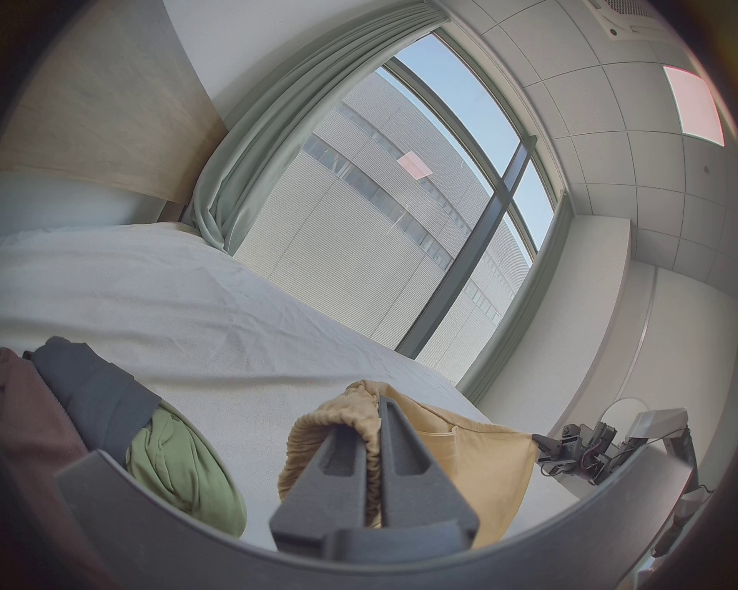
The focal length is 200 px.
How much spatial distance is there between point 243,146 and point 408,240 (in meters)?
1.069

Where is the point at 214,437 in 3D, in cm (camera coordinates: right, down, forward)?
(-18.2, 16.8, 16.7)

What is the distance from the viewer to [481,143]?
50.55 inches

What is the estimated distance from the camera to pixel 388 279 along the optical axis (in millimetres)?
1314

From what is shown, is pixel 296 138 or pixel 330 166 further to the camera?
pixel 330 166

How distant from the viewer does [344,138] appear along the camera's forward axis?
3.141 ft

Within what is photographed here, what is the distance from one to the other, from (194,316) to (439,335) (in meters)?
1.502

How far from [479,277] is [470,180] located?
0.796m

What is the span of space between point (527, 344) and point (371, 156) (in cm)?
217.1

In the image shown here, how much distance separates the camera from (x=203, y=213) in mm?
648

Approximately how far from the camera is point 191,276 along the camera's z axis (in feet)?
1.388

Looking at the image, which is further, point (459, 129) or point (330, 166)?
point (459, 129)

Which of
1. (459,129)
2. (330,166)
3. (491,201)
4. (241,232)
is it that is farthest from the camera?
(491,201)

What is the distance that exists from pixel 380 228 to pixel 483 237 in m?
0.840

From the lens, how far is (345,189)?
3.451ft

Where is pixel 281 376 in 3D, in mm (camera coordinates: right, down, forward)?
(-171, 162, 361)

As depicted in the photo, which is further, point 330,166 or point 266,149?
point 330,166

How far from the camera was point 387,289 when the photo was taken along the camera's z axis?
1.329m

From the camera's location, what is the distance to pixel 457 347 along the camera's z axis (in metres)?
1.596

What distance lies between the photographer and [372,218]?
116.3cm

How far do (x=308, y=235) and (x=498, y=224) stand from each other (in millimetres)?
1455

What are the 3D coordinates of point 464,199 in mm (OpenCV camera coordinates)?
(765, -761, 1380)

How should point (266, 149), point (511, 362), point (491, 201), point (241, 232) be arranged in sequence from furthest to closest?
point (511, 362) > point (491, 201) > point (241, 232) > point (266, 149)
